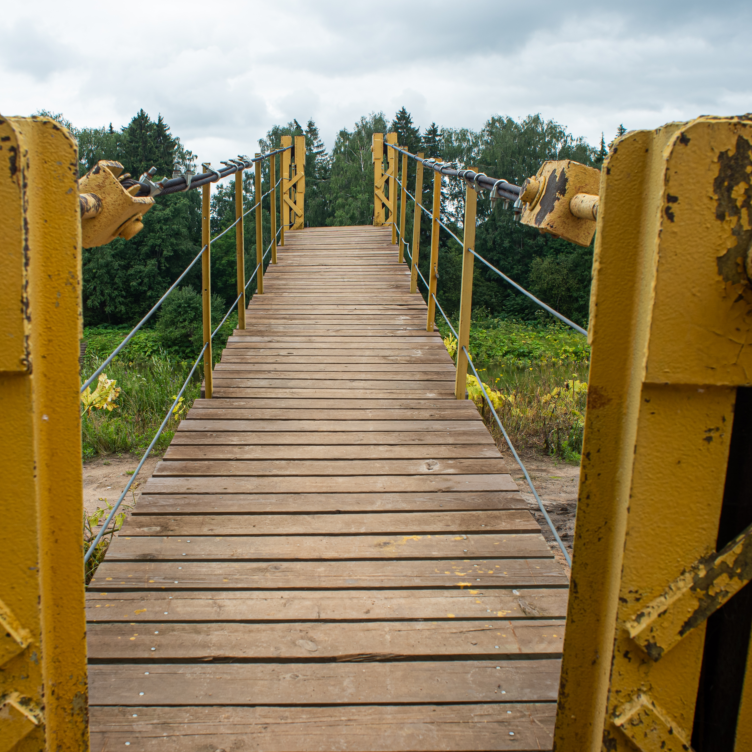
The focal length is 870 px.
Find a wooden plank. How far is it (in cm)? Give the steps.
Pixel: (329, 605)
Edge pixels: (89, 605), (565, 601)
Size in pixels = sqrt((565 - 89)^2 + (605 - 601)^2) = 476 px
True size: about 134.8 cm
Depth = focal length * true size / size in pixels = 870 * 134.8 / 476 = 246.4 cm
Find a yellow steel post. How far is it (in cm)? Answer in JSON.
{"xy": [49, 475], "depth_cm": 151.7}
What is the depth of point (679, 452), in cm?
137.8
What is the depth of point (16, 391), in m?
1.36
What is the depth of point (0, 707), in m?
1.42
